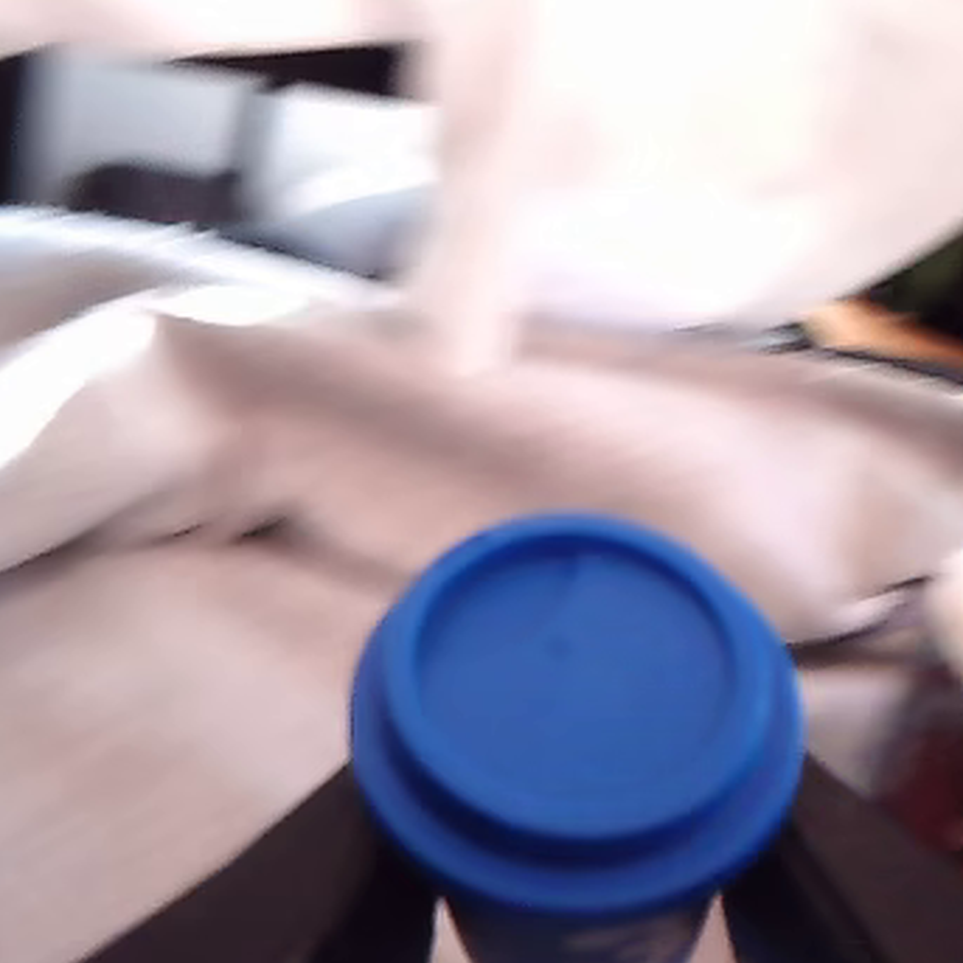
the blue coffee capsule breadth:
1.3 in.
the blue coffee capsule depth:
3.7 in.
